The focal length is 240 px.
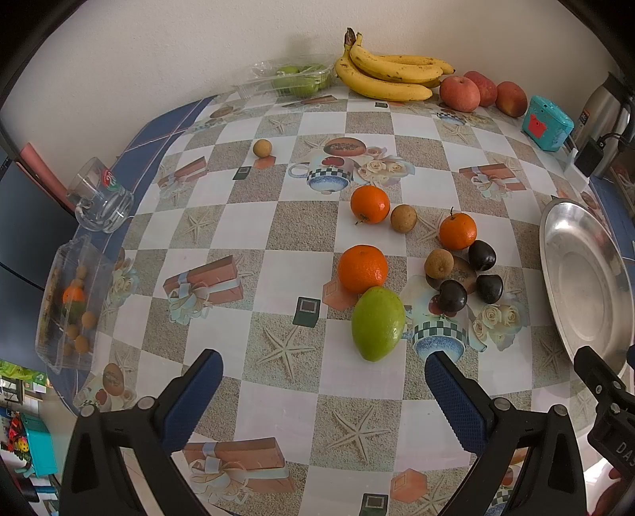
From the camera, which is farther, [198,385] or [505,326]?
[505,326]

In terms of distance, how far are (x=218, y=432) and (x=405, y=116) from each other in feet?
1.46

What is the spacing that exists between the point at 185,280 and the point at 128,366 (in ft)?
0.41

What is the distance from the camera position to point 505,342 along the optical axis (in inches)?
6.47

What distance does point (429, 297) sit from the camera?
0.19 meters

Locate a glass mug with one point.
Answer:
(99, 201)

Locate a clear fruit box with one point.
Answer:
(68,302)

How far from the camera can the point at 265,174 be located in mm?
268

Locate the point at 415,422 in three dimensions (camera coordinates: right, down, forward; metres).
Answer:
(0.072, 0.110, 0.154)

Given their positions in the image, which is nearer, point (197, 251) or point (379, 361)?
point (379, 361)

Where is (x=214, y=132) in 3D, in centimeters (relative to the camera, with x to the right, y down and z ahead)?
(-17.6, -24.3, 32.1)

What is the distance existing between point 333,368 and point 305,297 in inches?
2.46

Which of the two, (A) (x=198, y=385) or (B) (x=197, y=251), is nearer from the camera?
(A) (x=198, y=385)

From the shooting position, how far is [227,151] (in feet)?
0.98

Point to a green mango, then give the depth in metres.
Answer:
[378,324], 0.157 metres

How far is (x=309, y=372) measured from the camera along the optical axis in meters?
0.18

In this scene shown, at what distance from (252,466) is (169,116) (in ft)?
2.34

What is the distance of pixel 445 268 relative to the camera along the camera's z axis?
0.592ft

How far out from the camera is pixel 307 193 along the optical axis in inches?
9.79

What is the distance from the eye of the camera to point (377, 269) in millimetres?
176
